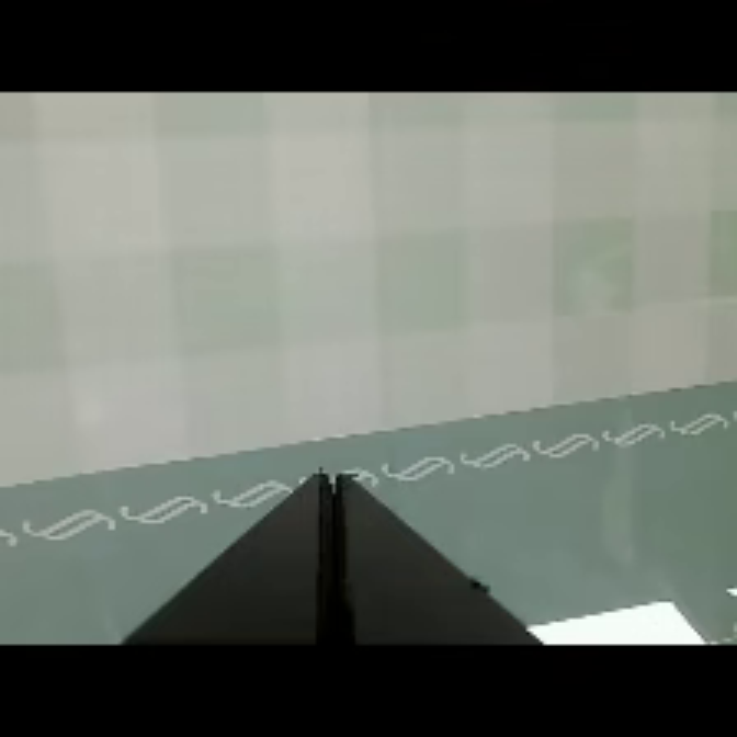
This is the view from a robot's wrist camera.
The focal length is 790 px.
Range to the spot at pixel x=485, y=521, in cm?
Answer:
Approx. 34.5 centimetres.
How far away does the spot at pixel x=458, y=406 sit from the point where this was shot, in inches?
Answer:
Approx. 13.1 inches.
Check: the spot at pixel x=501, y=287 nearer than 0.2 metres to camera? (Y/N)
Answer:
N.
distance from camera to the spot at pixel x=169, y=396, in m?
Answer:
Approx. 0.297 metres.
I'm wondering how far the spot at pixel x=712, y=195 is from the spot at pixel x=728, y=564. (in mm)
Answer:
Approx. 178 millimetres.
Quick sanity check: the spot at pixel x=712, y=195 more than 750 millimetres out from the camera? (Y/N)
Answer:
N.
